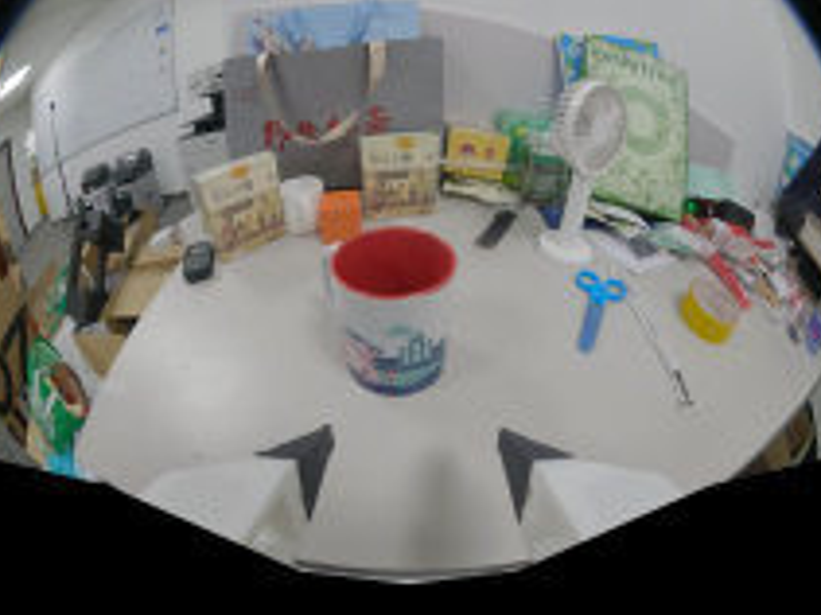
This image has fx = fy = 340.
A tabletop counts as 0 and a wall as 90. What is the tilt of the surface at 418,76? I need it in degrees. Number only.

87

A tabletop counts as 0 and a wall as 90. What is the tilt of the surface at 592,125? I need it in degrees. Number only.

81

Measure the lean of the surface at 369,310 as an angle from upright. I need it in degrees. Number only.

1

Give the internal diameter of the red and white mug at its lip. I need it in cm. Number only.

7

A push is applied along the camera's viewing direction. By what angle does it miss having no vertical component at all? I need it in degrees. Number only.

42

